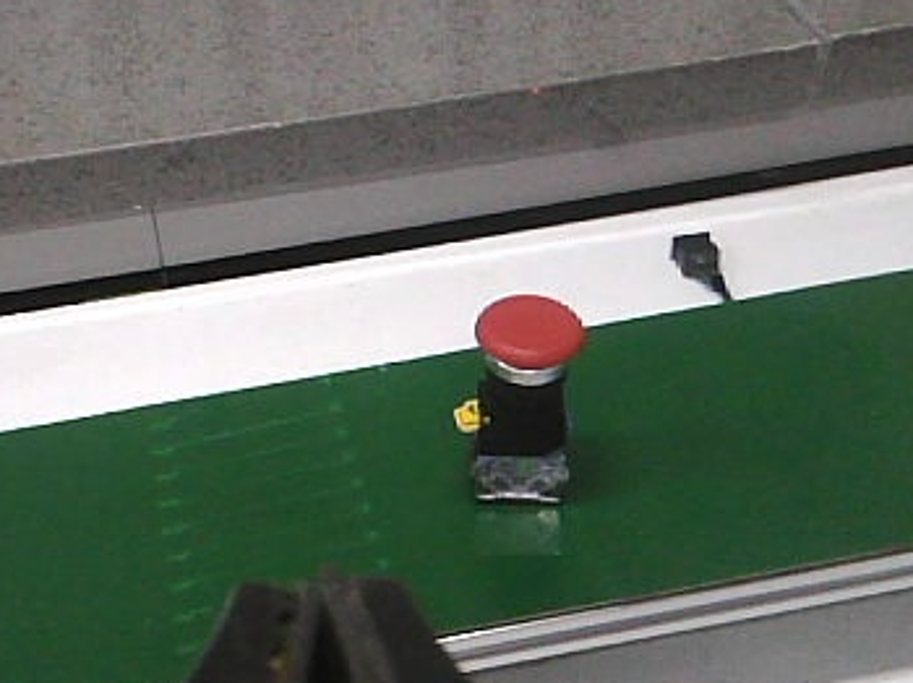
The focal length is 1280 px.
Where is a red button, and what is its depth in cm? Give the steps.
Position in the image: (530, 332)
Endpoints: (476, 332), (585, 332)
Size in pixels = 585 - 476 = 109 px
Real size: about 3.8 cm
Distance = focal length * real size / size in pixels = 1280 * 3.8 / 109 = 44.6 cm
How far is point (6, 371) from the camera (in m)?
0.68
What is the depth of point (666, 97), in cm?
69.1
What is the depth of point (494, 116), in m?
0.68
